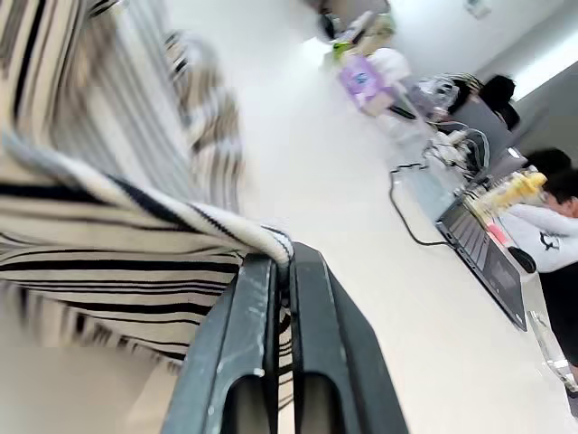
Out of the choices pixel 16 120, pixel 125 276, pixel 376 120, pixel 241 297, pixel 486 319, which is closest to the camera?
pixel 241 297

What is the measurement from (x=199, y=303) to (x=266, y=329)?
5.6 centimetres

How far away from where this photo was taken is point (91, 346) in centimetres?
11.8

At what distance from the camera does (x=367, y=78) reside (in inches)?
26.77

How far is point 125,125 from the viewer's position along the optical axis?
0.562 ft

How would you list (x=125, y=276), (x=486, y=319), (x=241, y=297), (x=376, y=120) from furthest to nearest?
(x=376, y=120) → (x=486, y=319) → (x=125, y=276) → (x=241, y=297)

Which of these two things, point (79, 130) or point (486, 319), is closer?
point (79, 130)

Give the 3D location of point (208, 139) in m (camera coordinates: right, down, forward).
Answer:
(-0.065, -0.075, 0.221)

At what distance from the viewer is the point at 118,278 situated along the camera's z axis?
10.1 centimetres

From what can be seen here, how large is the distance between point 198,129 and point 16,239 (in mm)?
153

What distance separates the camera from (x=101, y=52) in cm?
16.2

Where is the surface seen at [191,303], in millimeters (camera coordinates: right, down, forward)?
(-38, 28, 107)

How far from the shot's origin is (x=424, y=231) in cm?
49.4

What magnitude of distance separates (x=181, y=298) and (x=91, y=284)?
34 mm

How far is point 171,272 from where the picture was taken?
0.096 meters

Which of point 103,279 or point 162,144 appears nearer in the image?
point 103,279

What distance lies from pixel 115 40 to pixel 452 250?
0.589 m

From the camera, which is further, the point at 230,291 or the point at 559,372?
the point at 559,372

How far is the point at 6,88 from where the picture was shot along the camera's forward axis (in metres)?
0.129

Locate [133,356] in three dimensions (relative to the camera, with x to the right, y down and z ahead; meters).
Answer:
(-0.070, 0.056, 0.124)

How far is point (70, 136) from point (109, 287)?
0.331 ft

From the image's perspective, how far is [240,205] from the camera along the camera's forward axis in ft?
0.693
